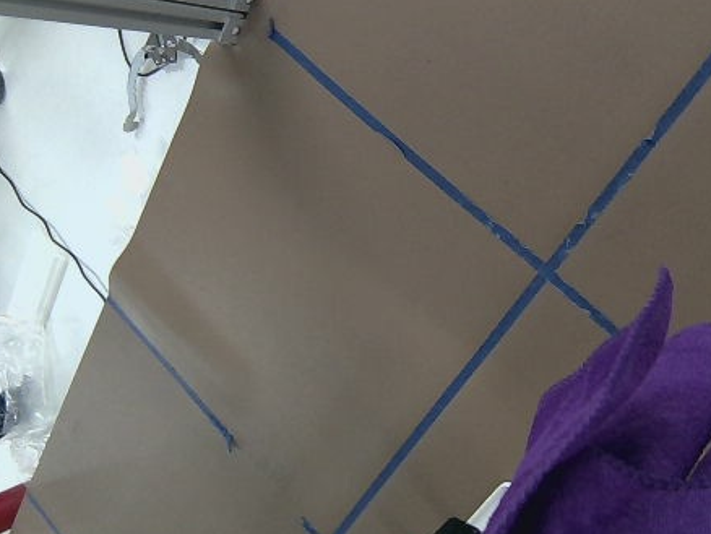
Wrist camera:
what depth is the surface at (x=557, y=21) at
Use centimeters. Its depth is about 55.9 cm.
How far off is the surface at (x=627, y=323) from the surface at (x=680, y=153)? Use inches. Estimated: 5.3 in.
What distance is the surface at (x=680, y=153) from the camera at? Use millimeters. Depth: 521 mm.
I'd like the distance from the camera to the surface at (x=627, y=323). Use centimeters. Its depth is about 56.5 cm.
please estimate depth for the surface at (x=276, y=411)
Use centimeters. That's 80.8 cm.
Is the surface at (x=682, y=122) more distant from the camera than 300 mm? Yep.
